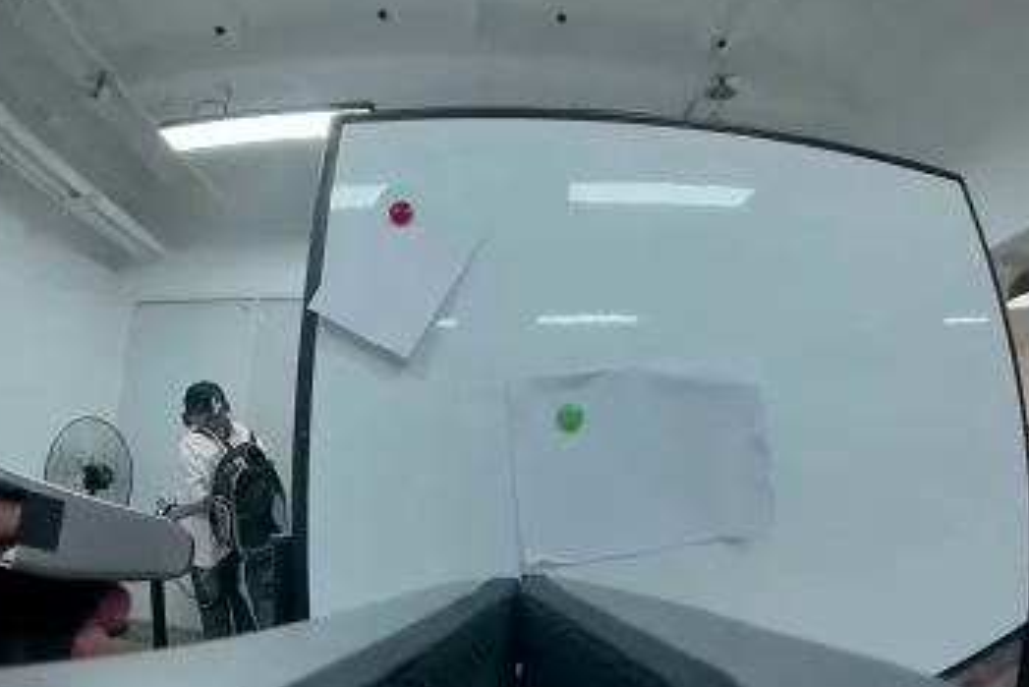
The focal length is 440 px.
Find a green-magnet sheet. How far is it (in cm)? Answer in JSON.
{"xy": [644, 464], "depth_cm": 47.5}
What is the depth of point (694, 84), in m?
2.70
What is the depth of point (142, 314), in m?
2.56
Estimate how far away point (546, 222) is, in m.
0.54
